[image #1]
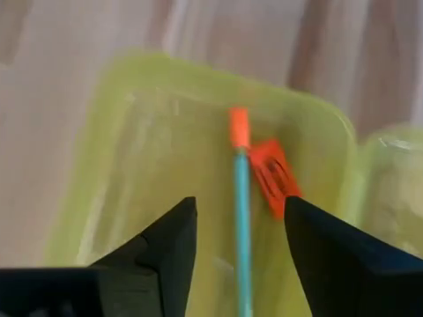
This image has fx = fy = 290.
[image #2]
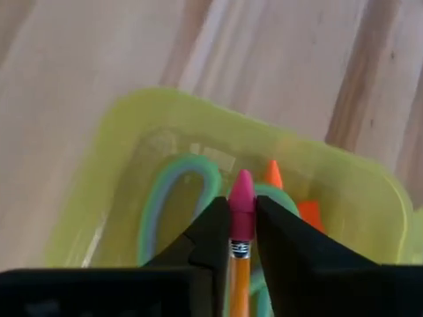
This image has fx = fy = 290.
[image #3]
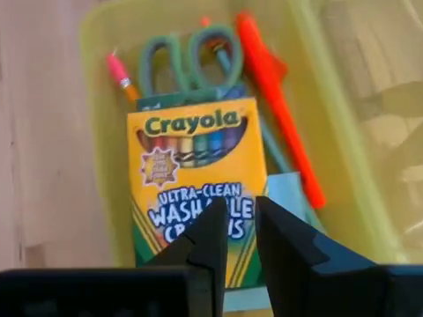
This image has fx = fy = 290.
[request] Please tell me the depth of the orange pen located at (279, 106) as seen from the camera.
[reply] 19.1 cm
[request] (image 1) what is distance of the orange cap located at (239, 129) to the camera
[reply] 17.8 cm
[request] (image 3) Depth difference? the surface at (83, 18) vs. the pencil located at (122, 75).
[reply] 3.1 cm
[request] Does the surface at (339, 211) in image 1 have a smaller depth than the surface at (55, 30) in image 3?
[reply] Yes
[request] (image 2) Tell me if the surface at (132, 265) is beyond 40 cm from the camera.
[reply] No
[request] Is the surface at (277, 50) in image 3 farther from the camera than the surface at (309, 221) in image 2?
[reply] Yes
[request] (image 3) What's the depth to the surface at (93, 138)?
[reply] 20.7 cm
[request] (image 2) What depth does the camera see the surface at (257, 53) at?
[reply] 16.8 cm
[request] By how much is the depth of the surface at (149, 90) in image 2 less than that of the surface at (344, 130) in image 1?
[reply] 2.7 cm
